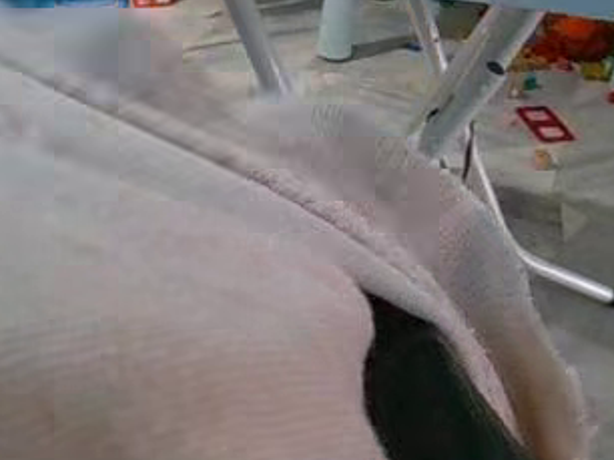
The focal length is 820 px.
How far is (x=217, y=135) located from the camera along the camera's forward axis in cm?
8.8

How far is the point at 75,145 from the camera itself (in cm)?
7.6

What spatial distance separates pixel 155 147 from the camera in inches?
3.17

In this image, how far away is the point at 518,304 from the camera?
112 millimetres

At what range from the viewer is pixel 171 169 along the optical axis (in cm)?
8.4

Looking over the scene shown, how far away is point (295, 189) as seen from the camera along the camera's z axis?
0.290ft

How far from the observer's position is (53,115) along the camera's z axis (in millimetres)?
74

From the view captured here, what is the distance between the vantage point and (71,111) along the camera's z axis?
2.94 inches

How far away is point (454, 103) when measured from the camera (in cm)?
71.8

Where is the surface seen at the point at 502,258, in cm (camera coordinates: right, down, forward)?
(2.6, 0.4, 11.3)
